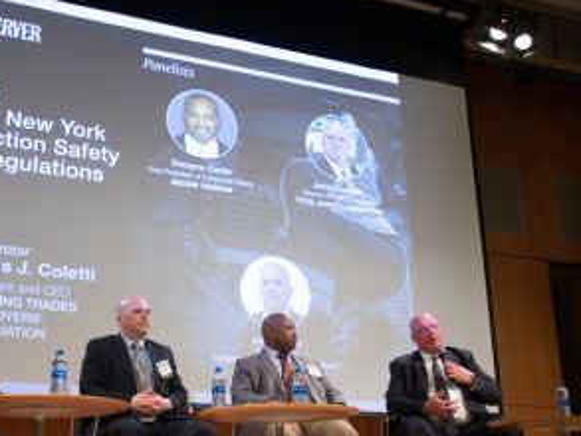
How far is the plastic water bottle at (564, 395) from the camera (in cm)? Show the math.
Opposite edges: (561, 379), (565, 416)
Actual size ≈ 17.6 cm
Size in pixels = √((565 - 561)² + (416 - 379)²) = 37 px
Focal length ≈ 820 px
Depth = focal length · actual size / size in pixels = 820 · 17.6 / 37 = 390.1 cm
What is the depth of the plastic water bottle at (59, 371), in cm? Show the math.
Opposite edges: (59, 348), (59, 394)
Actual size ≈ 17.5 cm
Size in pixels = 394 - 348 = 46 px
Depth = focal length · actual size / size in pixels = 820 · 17.5 / 46 = 312.0 cm
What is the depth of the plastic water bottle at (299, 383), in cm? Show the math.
Opposite edges: (299, 368), (300, 402)
Actual size ≈ 15.4 cm
Size in pixels = √((300 - 299)² + (402 - 368)²) = 34 px
Depth = focal length · actual size / size in pixels = 820 · 15.4 / 34 = 371.4 cm
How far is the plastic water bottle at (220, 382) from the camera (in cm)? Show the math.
Opposite edges: (218, 363), (220, 406)
Actual size ≈ 20.0 cm
Size in pixels = √((220 - 218)² + (406 - 363)²) = 43 px
Depth = focal length · actual size / size in pixels = 820 · 20.0 / 43 = 381.4 cm
